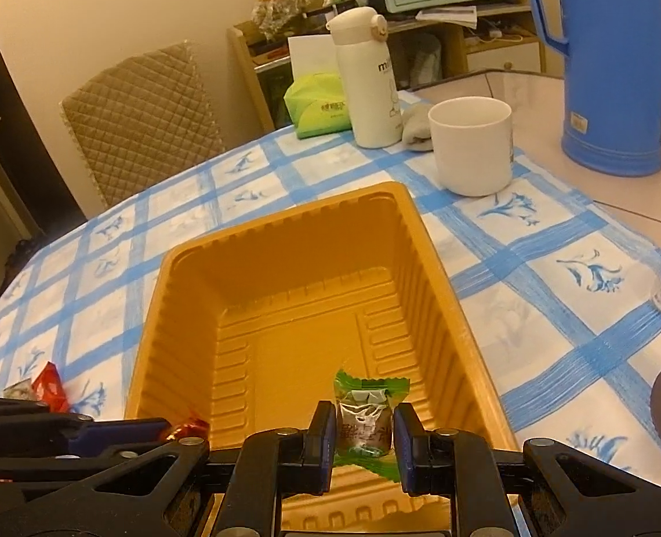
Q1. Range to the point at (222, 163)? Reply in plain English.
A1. From the viewpoint of this photo, the point at (222, 163) is 673 mm away.

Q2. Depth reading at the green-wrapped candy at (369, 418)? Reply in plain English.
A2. Looking through the camera, the green-wrapped candy at (369, 418) is about 126 mm away.

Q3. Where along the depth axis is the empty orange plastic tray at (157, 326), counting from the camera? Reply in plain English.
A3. The estimated depth of the empty orange plastic tray at (157, 326) from the camera is 301 mm.

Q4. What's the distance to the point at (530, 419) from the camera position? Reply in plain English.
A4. In this image, the depth of the point at (530, 419) is roughly 235 mm.

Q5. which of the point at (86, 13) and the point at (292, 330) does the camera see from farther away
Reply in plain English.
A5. Of the pair the point at (86, 13) and the point at (292, 330), the one farther out is the point at (86, 13).

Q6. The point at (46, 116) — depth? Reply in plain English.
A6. The camera sees the point at (46, 116) at a depth of 1202 mm.

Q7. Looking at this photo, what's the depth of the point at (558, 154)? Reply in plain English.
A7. As far as I can tell, the point at (558, 154) is 456 mm from the camera.

